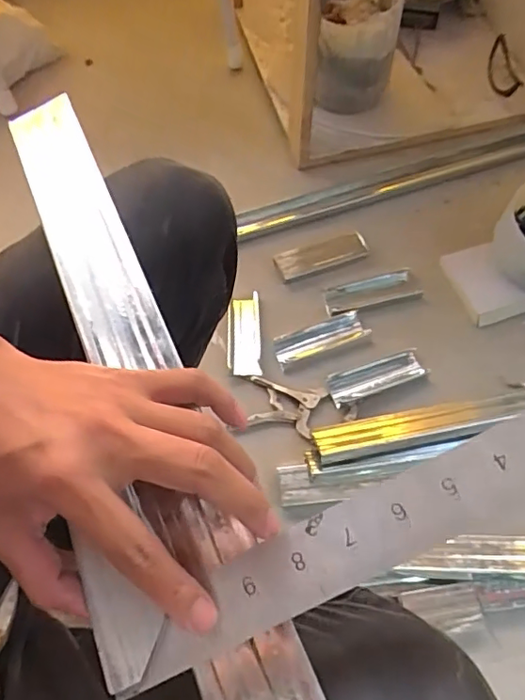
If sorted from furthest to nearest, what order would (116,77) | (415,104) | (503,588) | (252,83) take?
(116,77) > (252,83) > (415,104) > (503,588)

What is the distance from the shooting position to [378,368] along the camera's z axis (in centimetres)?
76.3

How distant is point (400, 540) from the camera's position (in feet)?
0.806

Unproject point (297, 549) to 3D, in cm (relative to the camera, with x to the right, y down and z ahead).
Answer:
(1.6, 9.3, 25.3)

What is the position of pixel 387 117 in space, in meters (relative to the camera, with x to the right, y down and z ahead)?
(0.209, -0.390, 0.935)

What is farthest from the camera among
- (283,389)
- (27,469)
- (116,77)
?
(116,77)

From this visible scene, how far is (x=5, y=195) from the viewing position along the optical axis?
1091 mm

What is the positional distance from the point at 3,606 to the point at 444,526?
289 mm

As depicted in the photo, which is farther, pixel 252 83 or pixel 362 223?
pixel 252 83

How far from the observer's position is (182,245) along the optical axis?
14.48 inches

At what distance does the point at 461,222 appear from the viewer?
0.874 m

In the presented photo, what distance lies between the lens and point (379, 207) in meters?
0.910

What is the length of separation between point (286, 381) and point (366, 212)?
1.093 ft

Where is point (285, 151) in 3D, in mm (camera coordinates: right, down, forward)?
(40, -351, 975)

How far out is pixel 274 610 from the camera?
0.803 ft

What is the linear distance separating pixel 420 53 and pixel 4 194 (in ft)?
2.759

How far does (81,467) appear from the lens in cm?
23.2

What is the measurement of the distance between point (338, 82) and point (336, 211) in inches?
7.89

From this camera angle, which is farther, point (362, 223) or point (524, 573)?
point (362, 223)

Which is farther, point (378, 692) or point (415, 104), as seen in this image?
point (415, 104)

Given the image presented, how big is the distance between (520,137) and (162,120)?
2.694ft

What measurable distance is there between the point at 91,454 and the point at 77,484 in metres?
0.013

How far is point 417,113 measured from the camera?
951 mm
